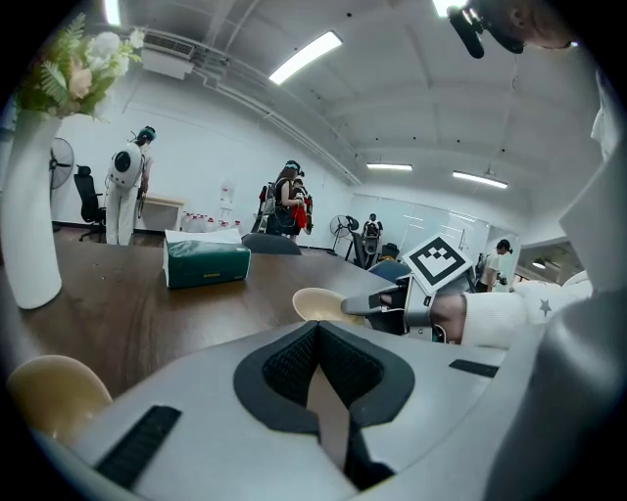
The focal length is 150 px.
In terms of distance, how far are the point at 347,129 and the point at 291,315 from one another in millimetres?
4606

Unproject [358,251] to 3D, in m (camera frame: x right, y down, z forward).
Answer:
(0.447, 0.022, 1.496)

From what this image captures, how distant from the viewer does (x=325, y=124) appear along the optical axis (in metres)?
2.999

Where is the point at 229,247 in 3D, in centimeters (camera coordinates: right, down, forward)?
(-17.0, -0.6, 27.3)

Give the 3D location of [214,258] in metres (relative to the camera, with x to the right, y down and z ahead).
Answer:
(-0.180, 0.016, 0.235)

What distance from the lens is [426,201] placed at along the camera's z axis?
11.693ft

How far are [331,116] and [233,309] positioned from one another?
4353mm

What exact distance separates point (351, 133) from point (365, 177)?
1.720m

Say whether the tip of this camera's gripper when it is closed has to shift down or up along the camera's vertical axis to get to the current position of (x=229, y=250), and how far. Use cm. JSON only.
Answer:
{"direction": "up", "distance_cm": 5.3}

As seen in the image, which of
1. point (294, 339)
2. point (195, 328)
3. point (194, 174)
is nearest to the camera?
point (294, 339)

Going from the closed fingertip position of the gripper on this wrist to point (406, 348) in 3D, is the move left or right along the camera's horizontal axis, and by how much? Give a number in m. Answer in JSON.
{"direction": "right", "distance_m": 0.040}

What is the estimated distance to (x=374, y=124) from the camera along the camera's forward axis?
109.90 inches

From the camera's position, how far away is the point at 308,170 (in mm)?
3627

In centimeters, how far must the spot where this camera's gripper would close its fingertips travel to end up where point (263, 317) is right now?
15.0

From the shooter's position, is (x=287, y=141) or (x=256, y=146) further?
(x=287, y=141)

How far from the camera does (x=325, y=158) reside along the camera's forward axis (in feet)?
11.732

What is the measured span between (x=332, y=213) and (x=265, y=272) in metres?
4.587

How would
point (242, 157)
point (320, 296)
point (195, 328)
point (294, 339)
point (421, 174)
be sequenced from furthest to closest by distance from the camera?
point (421, 174) → point (242, 157) → point (320, 296) → point (195, 328) → point (294, 339)

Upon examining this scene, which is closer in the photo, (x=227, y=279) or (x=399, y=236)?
(x=227, y=279)

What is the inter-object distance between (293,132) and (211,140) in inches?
64.74

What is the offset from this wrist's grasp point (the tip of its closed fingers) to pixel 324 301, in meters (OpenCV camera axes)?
(0.010, 0.039, 0.144)

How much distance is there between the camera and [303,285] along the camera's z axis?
0.378 metres

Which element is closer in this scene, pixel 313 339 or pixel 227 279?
pixel 313 339

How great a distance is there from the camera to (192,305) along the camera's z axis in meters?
0.179

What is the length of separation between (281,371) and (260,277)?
30.5 cm

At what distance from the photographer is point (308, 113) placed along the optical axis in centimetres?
264.7

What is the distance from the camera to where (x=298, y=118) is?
263.4 centimetres
